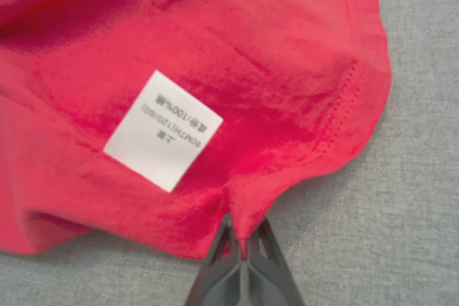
The true width of the white care label at x=169, y=125 is 26 mm.
The distance between the lens and the grey cushion at x=453, y=241 is 98 mm.
The white care label at x=169, y=125 and the grey cushion at x=453, y=241 sit about 101 mm from each other.
